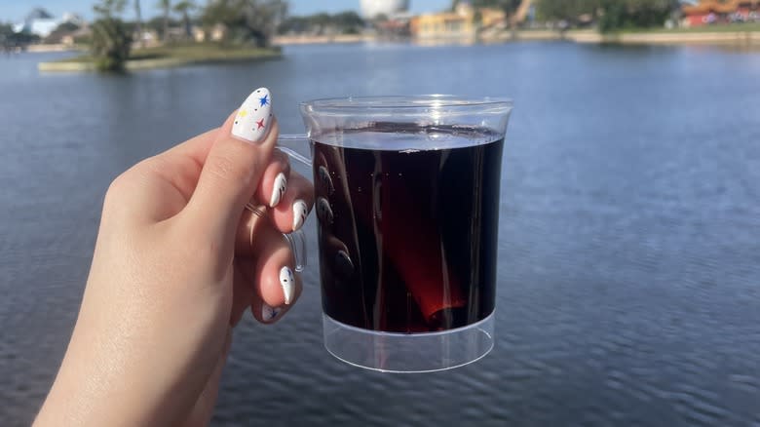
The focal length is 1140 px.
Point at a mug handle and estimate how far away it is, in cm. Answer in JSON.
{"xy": [304, 159], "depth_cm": 42.1}
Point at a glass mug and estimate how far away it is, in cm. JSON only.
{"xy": [404, 226], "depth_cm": 41.4}
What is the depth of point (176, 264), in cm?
41.5
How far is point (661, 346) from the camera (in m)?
0.429
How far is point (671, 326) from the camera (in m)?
0.432
